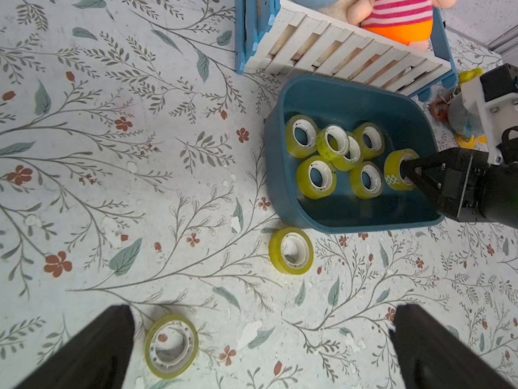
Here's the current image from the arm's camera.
The true width of the roll seen at <172, 345> is 0.042 m.
The depth of the roll seen at <172, 345> is 0.252 m.
